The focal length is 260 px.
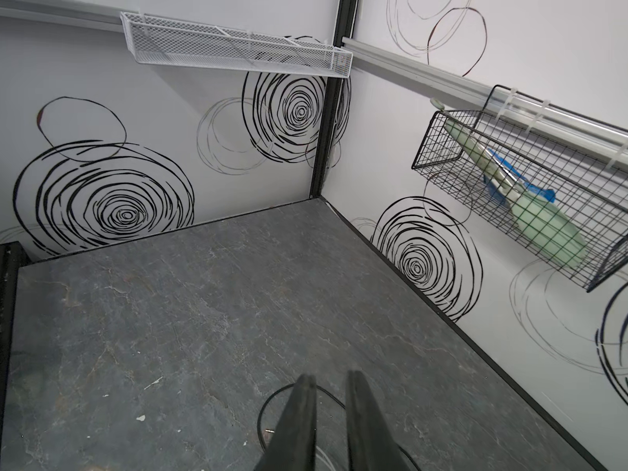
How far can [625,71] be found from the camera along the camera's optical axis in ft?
1.05

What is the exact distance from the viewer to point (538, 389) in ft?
1.63

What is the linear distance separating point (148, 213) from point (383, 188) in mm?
610

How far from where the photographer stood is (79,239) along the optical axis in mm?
625

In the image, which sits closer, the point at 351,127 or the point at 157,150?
the point at 157,150

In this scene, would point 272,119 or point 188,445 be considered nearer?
point 188,445

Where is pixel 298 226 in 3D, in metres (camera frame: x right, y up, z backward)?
(-0.042, 0.025, -0.761)

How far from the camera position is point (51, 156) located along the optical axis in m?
0.52

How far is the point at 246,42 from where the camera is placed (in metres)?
0.54

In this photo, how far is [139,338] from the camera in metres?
0.47

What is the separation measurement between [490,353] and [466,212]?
29.9cm

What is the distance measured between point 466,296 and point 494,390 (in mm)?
179

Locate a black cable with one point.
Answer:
(259,420)

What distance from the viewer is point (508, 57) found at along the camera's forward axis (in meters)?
0.42

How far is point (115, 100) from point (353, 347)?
638mm

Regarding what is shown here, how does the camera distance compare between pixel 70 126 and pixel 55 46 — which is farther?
pixel 70 126

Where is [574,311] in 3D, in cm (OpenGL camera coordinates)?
(45.2, -12.4, -43.0)

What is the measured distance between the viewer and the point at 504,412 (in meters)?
0.46
